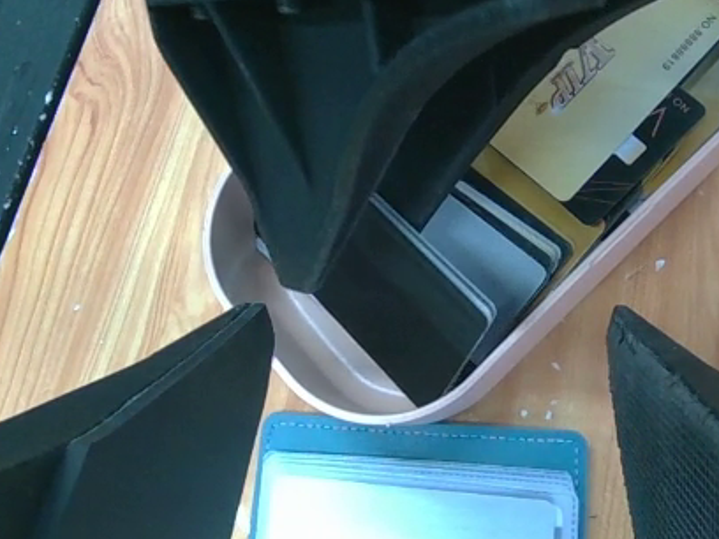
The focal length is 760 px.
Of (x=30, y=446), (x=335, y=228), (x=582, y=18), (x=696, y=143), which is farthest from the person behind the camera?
(x=696, y=143)

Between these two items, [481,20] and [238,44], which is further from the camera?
[238,44]

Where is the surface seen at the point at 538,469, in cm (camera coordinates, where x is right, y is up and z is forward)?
(5.3, -5.9, 22.2)

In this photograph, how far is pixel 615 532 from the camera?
0.224 meters

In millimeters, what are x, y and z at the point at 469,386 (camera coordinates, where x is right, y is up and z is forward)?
(30, -31, 201)

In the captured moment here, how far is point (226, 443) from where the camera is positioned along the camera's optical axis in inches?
5.01

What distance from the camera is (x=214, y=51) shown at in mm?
169

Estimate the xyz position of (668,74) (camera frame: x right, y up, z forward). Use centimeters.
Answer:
(9.7, 6.1, 22.5)

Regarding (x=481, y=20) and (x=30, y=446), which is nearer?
(x=30, y=446)

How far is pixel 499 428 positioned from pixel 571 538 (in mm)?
38

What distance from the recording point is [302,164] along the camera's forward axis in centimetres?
16.8

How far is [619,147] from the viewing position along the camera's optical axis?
8.85 inches

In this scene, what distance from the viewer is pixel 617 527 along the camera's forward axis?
224 mm

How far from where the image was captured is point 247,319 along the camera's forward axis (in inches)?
5.52

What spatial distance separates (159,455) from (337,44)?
8.1 cm

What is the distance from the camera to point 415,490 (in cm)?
22.8

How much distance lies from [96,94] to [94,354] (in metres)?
0.104

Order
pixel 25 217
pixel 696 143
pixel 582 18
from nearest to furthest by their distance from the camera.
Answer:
1. pixel 582 18
2. pixel 696 143
3. pixel 25 217

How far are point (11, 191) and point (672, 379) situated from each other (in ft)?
0.905

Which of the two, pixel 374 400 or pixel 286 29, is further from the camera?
pixel 374 400

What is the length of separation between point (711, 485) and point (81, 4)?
12.42 inches

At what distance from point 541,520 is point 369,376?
68 mm

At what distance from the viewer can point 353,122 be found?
14.6 cm
